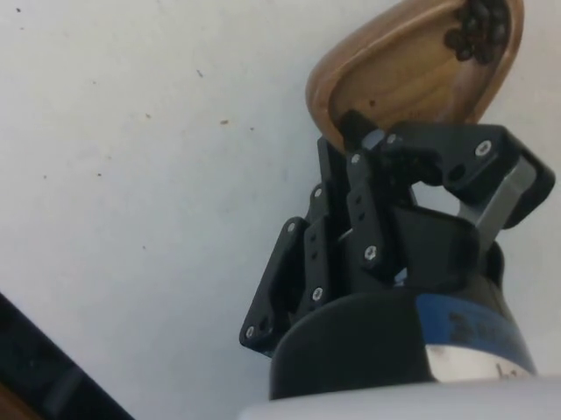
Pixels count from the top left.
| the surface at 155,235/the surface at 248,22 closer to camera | the surface at 248,22 |
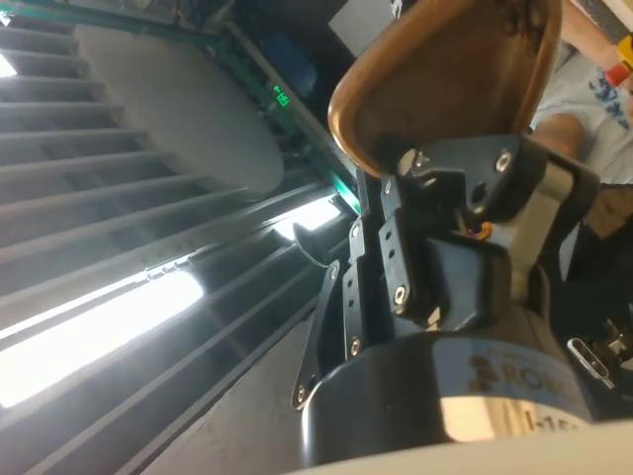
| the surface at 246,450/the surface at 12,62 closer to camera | the surface at 246,450 |
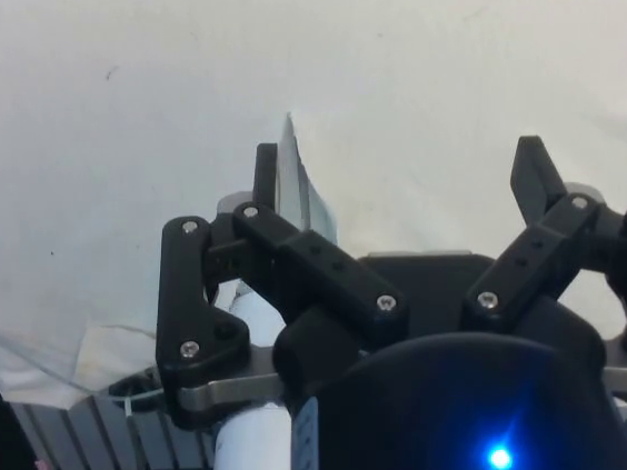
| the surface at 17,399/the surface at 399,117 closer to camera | the surface at 399,117 |
